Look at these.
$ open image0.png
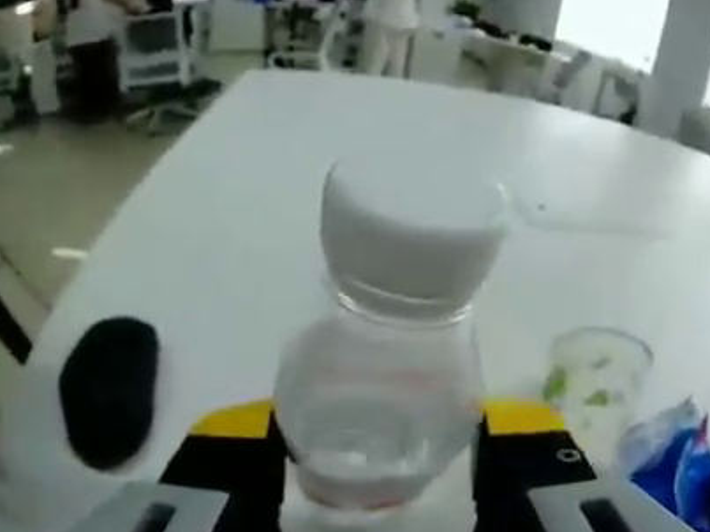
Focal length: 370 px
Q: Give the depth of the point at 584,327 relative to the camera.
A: Around 11 inches
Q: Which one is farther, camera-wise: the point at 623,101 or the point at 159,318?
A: The point at 623,101
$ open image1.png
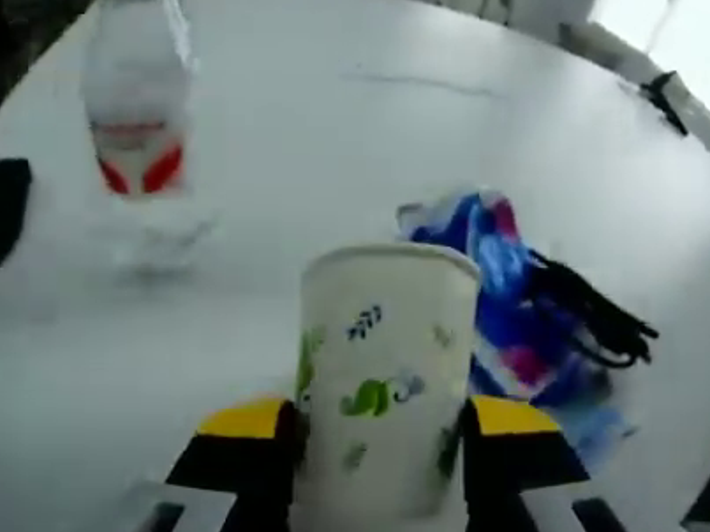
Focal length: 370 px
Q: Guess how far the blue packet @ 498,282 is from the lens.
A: Around 9 inches
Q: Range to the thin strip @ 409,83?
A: Around 18 inches
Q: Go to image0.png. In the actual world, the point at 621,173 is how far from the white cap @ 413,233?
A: Around 30 inches
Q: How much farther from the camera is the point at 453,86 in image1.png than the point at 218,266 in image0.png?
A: 7 inches
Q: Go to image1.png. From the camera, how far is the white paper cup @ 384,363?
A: Around 4 inches
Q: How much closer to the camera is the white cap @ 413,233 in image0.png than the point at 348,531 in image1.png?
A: 3 inches
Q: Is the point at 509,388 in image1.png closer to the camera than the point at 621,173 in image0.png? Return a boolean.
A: True
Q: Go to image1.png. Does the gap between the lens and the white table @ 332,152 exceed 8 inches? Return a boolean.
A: True
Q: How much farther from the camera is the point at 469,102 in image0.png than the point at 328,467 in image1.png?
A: 27 inches
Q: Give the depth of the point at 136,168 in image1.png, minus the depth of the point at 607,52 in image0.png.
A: -98 inches
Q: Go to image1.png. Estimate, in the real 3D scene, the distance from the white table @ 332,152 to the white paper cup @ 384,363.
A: Around 10 inches
